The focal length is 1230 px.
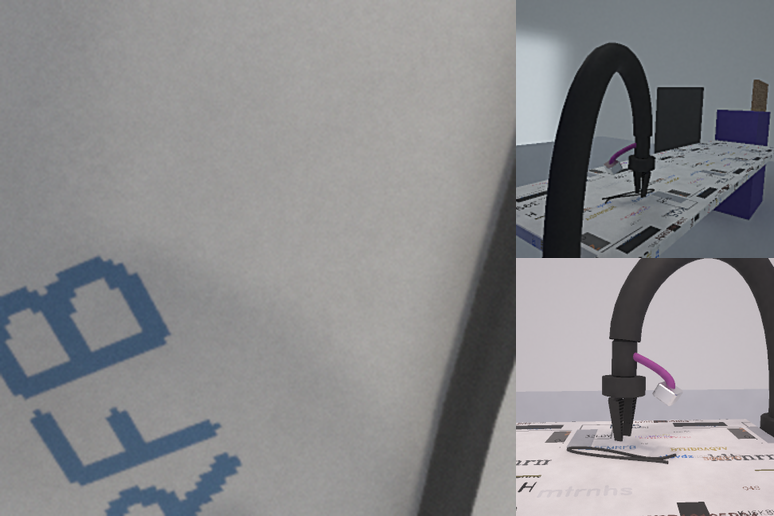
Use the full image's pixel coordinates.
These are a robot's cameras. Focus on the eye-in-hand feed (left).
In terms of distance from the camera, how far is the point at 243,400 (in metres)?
0.12

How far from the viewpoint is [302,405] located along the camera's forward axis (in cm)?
11.8

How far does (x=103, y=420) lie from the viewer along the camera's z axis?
0.12 m

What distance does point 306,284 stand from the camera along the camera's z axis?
0.11 metres

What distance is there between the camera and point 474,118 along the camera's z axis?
10.5cm

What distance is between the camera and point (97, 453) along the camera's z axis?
0.12 meters

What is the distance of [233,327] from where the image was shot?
0.11 m

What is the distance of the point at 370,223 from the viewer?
0.357 ft
